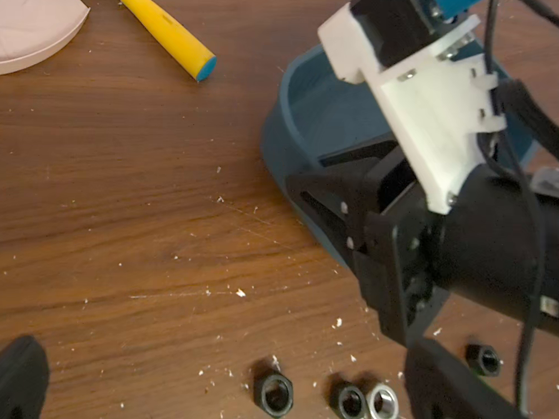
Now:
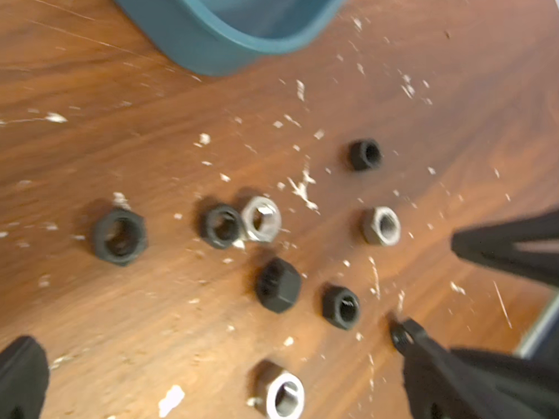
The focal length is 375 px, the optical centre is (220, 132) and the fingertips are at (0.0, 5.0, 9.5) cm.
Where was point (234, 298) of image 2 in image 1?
out of view
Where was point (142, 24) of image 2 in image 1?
[309, 225]
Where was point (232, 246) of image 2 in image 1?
out of view
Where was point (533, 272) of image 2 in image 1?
out of view
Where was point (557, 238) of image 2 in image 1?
out of view
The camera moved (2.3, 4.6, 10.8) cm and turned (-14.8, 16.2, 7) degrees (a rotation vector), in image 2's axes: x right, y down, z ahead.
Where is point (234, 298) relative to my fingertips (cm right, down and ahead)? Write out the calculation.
Same point in image 1: out of view, so can't triangulate
Estimated depth ~ 20.9 cm
Right of the camera ~ 0.8 cm
Down from the camera ~ 8.6 cm
From the fingertips = (right, down, depth) - fingertips = (0.8, 8.6, 20.9) - (0.0, 5.0, 9.5) = (0.8, 3.6, 11.4) cm
Between the fingers? no
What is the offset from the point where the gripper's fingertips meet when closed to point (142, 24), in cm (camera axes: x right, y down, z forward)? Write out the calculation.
Same point in image 1: (309, 225)
Lens distortion: small, but non-square pixels can throw off triangulation
Estimated depth ~ 20.0 cm
Right of the camera ~ -4.2 cm
Down from the camera ~ -5.4 cm
From the fingertips = (right, down, depth) - fingertips = (-4.2, -5.4, 20.0) - (0.0, 5.0, 9.5) = (-4.2, -10.4, 10.5) cm
Between the fingers? no
